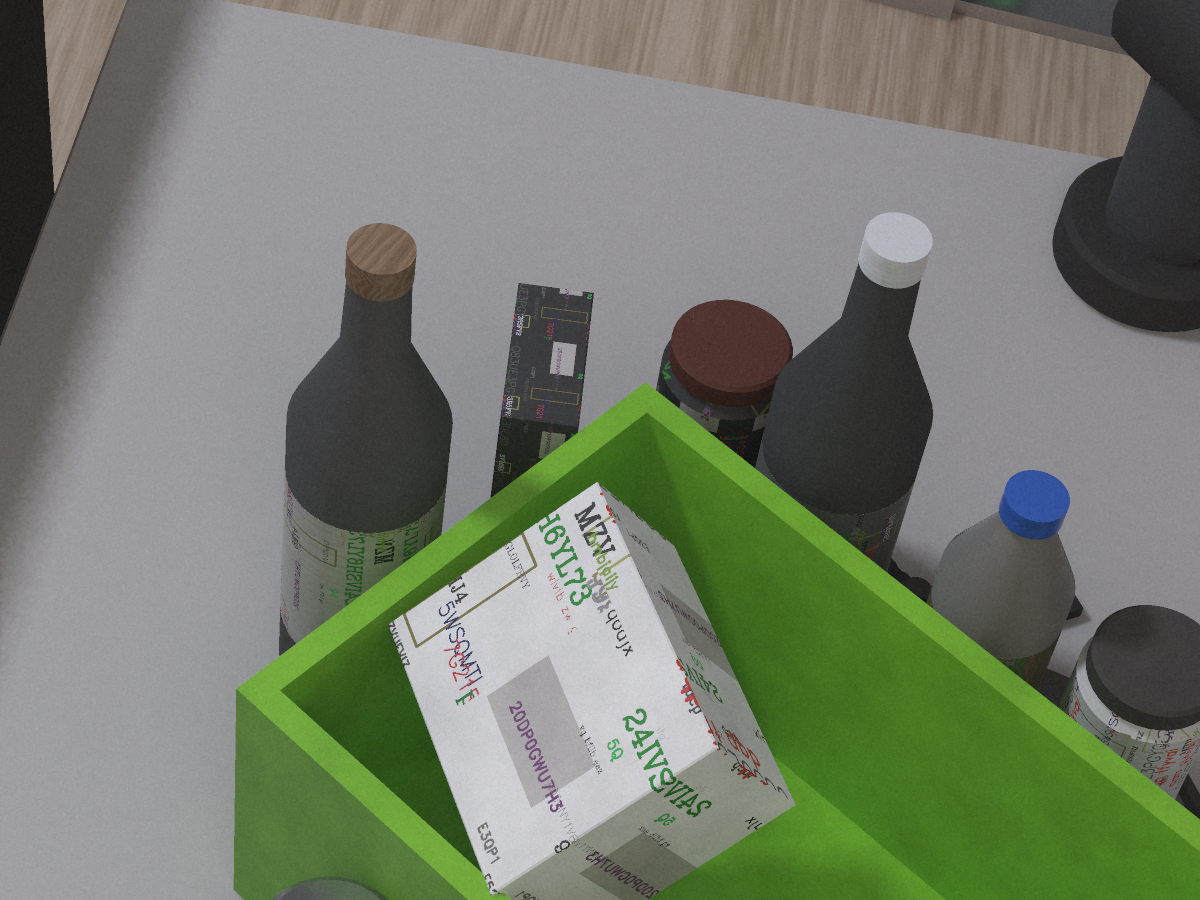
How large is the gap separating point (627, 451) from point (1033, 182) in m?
0.465

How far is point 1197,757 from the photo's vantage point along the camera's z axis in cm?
147.1

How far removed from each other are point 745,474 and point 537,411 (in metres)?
0.102

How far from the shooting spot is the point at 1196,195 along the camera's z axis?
5.243 ft

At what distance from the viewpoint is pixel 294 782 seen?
48.86 inches

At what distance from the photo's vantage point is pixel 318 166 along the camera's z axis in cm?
166.8

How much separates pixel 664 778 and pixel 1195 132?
0.587 meters

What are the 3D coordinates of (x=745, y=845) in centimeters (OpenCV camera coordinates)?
(7.1, 19.4, 140.4)

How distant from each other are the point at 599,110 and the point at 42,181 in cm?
39.6

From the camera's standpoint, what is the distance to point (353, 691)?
129.3cm

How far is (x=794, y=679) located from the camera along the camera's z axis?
4.550ft

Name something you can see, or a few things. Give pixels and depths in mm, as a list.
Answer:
- box [587, 711]: 1195 mm

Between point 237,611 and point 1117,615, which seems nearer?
point 1117,615

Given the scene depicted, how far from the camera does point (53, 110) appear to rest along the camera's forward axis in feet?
8.675

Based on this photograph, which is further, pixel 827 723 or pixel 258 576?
pixel 258 576

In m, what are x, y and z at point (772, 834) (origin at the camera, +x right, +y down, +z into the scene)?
(0.085, 0.189, 1.410)

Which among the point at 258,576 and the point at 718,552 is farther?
the point at 258,576

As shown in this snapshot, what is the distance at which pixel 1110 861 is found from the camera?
4.205ft
